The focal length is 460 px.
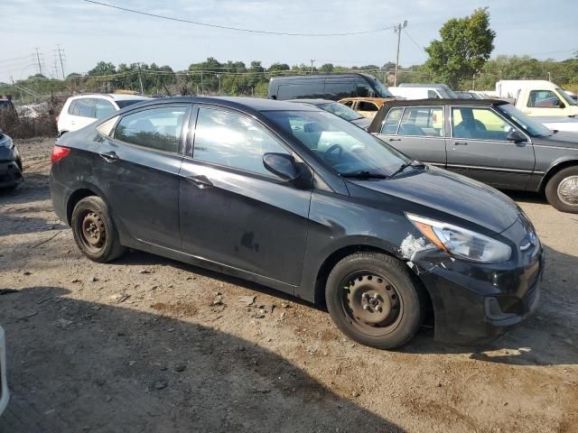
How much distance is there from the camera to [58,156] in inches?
185

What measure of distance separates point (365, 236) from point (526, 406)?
53.5 inches

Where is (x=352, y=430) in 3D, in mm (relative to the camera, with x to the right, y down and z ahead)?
(341, 1150, 2449)

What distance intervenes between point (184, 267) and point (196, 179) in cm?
122

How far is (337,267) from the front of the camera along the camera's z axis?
10.4 ft

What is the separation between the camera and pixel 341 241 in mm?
3119

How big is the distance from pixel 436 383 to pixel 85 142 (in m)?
3.82

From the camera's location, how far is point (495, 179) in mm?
7328

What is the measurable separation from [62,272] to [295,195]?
2.61m

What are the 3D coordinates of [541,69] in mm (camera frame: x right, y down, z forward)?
(27806, -16166, 50312)

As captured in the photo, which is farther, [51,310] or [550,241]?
[550,241]

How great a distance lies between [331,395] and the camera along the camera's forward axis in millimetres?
2734

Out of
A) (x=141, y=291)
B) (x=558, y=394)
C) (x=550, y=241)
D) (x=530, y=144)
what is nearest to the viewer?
(x=558, y=394)

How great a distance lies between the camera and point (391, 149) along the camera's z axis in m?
4.43

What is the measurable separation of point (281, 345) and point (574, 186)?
573cm

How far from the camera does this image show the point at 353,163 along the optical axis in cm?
362

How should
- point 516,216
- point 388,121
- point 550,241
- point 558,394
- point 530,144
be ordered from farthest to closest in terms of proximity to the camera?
1. point 388,121
2. point 530,144
3. point 550,241
4. point 516,216
5. point 558,394

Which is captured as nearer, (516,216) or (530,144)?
(516,216)

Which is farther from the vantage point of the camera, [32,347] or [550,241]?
[550,241]

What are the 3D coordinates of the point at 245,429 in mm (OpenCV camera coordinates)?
(-234, 1141, 2439)

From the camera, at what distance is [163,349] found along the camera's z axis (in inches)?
125

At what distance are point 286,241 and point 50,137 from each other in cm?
1834

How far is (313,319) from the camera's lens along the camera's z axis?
11.9 feet
